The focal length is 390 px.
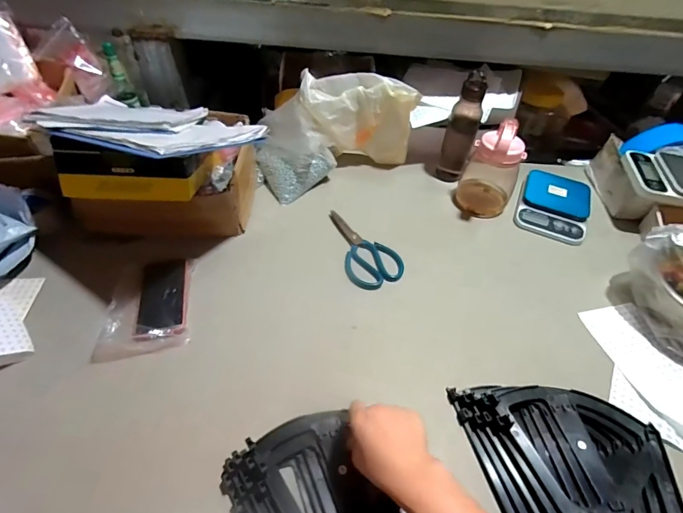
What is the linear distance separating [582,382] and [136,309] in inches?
29.22

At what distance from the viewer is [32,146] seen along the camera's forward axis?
2.392 ft

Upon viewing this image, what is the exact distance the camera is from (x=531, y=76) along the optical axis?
1.034 metres

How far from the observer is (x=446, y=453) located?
0.551m

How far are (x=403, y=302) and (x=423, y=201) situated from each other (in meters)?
0.304

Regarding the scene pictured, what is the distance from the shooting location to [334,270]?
73.9 centimetres

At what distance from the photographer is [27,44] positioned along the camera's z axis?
2.735 ft

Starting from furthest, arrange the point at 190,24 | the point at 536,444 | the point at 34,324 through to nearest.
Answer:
1. the point at 190,24
2. the point at 34,324
3. the point at 536,444

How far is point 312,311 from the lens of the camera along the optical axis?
0.680 m

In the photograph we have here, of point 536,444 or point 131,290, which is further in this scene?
point 131,290

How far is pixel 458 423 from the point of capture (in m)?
0.568

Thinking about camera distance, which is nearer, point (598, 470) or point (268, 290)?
point (598, 470)

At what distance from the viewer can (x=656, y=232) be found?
2.249 feet

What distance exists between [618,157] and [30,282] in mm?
1278

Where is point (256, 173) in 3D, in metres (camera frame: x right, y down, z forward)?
(-0.195, -0.190, 0.896)

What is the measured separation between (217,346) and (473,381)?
0.412m

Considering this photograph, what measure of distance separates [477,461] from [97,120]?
2.501ft

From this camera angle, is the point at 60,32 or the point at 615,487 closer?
the point at 615,487

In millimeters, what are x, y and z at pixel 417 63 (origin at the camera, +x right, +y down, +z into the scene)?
(193, -491, 993)

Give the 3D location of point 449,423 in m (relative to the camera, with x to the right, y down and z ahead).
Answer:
(0.159, 0.245, 0.572)

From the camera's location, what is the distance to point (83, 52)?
844 mm

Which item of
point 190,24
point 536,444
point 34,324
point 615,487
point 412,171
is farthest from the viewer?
point 412,171

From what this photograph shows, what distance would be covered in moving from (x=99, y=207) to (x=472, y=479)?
80.0cm
